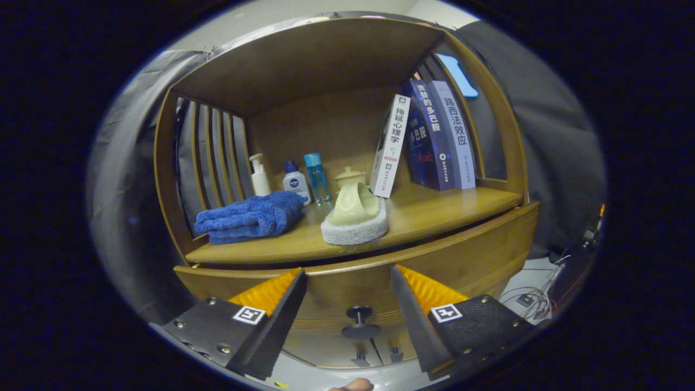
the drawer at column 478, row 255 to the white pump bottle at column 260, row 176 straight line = 0.495 meters.
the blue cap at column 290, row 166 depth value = 0.440 meters.
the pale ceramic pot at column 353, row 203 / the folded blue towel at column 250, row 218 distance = 0.149 meters.
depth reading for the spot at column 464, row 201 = 0.221 meters.
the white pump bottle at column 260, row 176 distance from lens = 0.429 meters.
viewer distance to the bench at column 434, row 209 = 0.224 meters.
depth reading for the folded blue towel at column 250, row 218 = 0.218 meters.
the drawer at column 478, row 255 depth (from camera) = 0.145 meters.
